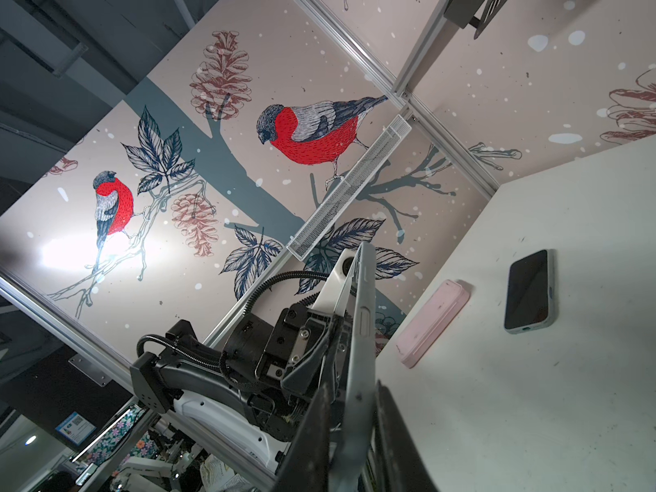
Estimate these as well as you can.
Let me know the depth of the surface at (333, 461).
~2.6 inches
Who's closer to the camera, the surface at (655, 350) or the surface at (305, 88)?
the surface at (655, 350)
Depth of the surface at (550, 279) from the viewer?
~16.1 inches
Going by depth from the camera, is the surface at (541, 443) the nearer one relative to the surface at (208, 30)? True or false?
true
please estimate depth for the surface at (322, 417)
~2.9 inches
